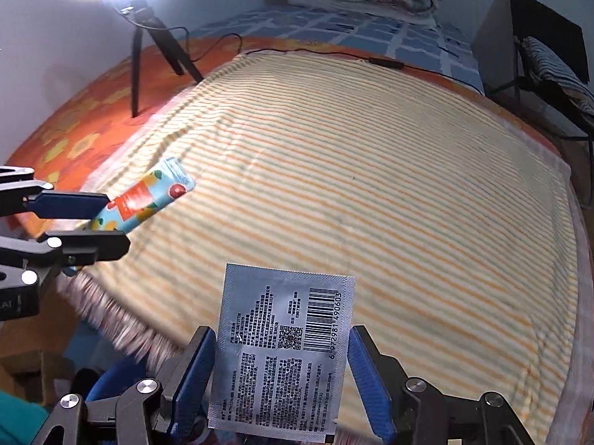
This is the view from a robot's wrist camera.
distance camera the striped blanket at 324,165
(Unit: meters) The striped blanket at 324,165 sits about 0.258 meters away.
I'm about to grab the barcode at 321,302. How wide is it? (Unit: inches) About 0.5 inches.
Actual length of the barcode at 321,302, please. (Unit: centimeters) It's about 2.7 centimeters long.
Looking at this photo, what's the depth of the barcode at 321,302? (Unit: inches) 4.7 inches or so.
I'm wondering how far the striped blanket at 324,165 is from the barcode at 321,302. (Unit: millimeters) Roughly 179 millimeters in a straight line.
